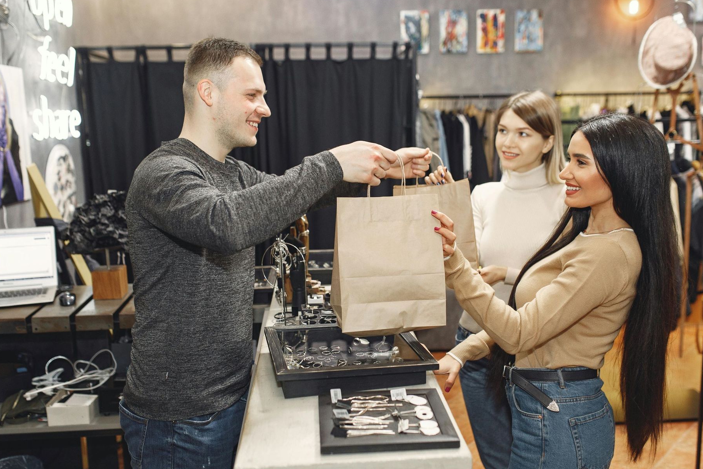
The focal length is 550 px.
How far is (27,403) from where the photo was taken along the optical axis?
219 centimetres

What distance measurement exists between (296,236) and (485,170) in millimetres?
3406

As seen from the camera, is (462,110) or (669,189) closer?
(669,189)

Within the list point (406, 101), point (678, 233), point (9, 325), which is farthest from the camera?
point (406, 101)

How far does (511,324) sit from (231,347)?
0.72 m

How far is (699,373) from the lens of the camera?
375 cm

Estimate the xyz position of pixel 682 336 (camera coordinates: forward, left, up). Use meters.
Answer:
(4.05, -2.47, -0.76)

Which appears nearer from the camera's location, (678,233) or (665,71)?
(678,233)

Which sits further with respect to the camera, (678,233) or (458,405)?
(458,405)

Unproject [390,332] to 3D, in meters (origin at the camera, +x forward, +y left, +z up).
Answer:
(1.31, -0.09, -0.24)

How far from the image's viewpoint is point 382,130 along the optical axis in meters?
4.10

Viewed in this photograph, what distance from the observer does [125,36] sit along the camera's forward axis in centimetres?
539

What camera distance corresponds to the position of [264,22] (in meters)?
5.52

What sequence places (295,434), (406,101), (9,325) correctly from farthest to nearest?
(406,101) > (9,325) > (295,434)

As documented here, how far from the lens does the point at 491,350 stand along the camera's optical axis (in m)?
1.67

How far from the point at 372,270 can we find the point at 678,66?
3066 mm

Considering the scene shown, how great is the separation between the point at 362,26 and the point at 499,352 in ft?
15.5

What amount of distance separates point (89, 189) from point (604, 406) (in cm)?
382

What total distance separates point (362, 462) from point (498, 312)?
19.5 inches

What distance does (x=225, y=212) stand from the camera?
1.12 m

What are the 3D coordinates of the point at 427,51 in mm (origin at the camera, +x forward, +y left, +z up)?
(5708, -795, 1904)

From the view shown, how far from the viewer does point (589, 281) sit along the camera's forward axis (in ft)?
4.21

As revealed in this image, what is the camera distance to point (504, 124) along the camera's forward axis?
6.94ft
